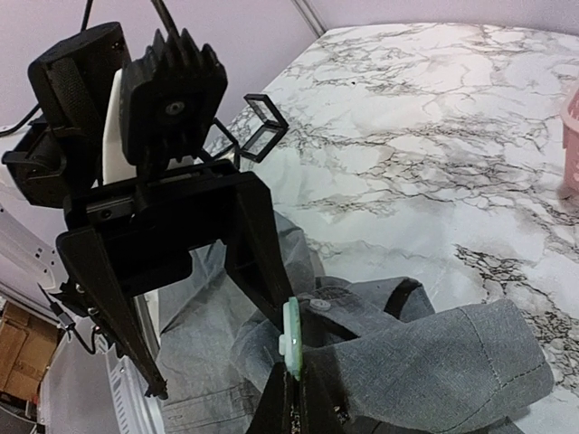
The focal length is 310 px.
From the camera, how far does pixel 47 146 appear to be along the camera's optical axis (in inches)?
7.29

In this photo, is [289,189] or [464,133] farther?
[289,189]

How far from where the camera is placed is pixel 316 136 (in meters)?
0.44

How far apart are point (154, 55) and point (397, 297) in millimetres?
222

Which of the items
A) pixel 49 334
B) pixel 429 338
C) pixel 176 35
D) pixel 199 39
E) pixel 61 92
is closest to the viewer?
pixel 176 35

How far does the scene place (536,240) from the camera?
0.20m

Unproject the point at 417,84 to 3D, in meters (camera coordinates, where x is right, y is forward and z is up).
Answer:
(0.177, 0.382, 0.184)

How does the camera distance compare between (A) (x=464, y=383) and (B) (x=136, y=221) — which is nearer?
(A) (x=464, y=383)

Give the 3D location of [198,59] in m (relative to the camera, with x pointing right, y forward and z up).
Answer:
(-0.031, 0.090, 0.052)

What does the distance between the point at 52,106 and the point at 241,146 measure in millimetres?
407

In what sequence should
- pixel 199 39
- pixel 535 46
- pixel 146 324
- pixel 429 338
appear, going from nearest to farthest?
pixel 429 338
pixel 535 46
pixel 146 324
pixel 199 39

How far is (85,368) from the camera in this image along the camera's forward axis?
1.612 ft

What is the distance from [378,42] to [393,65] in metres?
0.12

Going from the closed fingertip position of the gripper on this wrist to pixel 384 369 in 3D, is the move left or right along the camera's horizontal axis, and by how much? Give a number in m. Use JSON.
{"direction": "right", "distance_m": 0.036}

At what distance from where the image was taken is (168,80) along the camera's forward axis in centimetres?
8.9

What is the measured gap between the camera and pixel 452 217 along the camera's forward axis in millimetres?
254

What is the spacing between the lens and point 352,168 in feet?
1.19

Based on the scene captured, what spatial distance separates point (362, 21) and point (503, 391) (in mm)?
720

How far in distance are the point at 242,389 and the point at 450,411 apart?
195 millimetres

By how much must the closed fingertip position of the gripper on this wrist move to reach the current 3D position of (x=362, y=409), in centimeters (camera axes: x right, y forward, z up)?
(2.8, 1.5, -2.7)

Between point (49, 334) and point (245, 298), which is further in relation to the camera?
point (49, 334)

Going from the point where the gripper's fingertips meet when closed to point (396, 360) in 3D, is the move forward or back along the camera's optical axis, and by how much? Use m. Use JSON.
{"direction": "forward", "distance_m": 0.018}

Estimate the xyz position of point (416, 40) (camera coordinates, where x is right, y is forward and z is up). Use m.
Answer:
(0.217, 0.446, 0.305)

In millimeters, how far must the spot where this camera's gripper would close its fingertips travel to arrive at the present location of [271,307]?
62

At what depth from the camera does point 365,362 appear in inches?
4.41

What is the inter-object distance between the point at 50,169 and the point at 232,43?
0.57m

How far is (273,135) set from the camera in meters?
0.50
